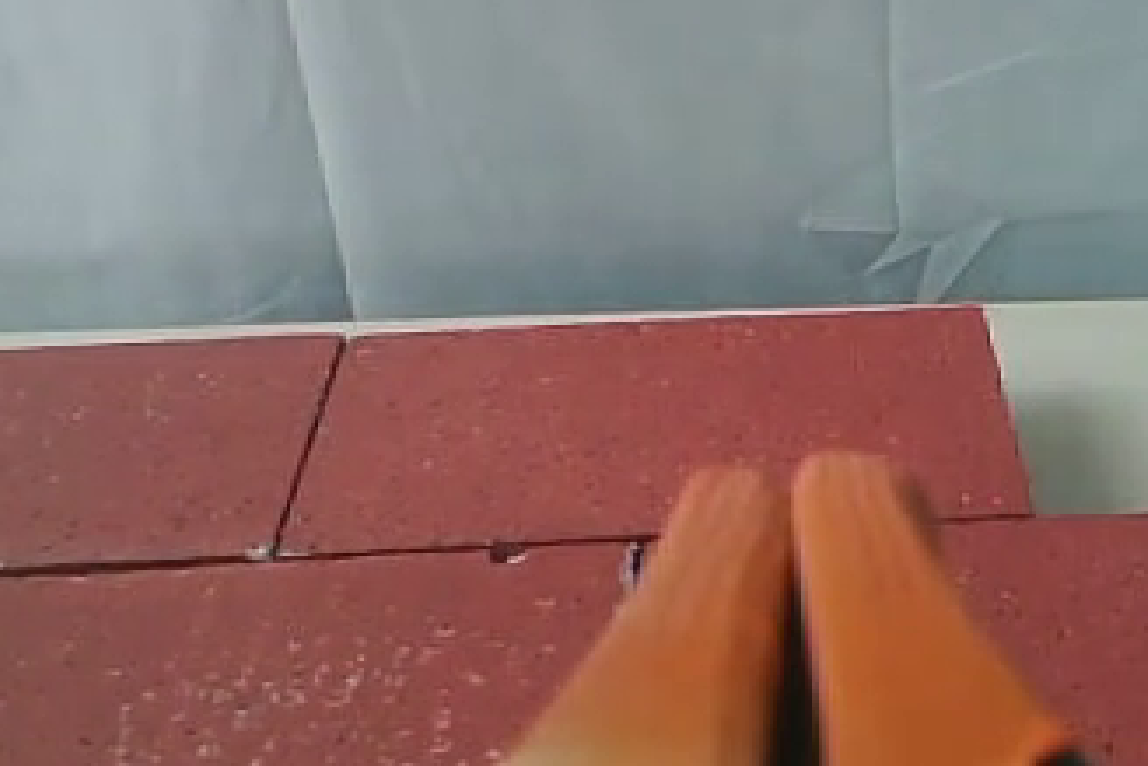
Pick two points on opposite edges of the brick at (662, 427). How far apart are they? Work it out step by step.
Actual size ≈ 23.4 cm
Opposite edges: (315, 445), (1007, 410)
Size in the image = √((1007 - 315)² + (445 - 410)²) = 693 px
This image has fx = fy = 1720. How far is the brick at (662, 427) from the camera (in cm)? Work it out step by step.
Distance = focal length · actual size / size in the image = 1720 · 23.4 / 693 = 58.1 cm
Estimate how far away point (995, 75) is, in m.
0.722
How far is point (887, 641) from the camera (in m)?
0.090
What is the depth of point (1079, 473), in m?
0.641
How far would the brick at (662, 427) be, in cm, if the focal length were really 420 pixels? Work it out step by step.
Distance = focal length · actual size / size in the image = 420 · 23.4 / 693 = 14.2 cm
